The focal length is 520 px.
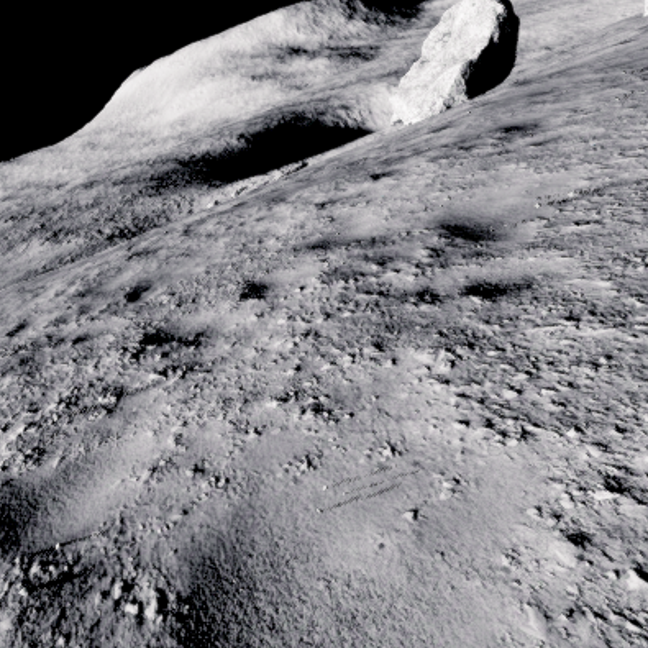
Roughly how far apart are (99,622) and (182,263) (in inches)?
242

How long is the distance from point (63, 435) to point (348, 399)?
1.97 metres

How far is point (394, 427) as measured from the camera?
241cm

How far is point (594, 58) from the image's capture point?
14560mm

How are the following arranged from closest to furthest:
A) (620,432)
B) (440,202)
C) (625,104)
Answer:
1. (620,432)
2. (440,202)
3. (625,104)

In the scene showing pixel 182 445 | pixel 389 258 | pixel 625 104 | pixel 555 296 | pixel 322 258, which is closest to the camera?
pixel 182 445

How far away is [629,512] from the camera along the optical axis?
1.71 metres

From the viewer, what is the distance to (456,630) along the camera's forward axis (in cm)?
147

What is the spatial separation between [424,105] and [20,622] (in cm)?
3081

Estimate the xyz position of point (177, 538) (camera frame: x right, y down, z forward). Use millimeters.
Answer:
(-612, 892, 2080)

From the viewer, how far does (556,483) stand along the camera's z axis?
6.18 feet

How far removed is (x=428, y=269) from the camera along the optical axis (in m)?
4.14

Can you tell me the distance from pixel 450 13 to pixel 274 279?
32.2 metres

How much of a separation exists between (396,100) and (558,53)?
29.1 meters

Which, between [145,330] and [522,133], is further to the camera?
[522,133]

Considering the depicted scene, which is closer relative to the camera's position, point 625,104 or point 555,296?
point 555,296

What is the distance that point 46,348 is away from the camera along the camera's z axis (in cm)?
548

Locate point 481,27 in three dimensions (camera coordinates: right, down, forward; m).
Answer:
(7.98, -15.46, 29.39)

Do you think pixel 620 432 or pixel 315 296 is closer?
pixel 620 432

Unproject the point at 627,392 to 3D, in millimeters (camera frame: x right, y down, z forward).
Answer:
(1182, 279, 2226)

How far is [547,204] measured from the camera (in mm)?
4721

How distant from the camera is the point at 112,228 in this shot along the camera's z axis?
7181 centimetres

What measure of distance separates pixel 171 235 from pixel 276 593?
388 inches
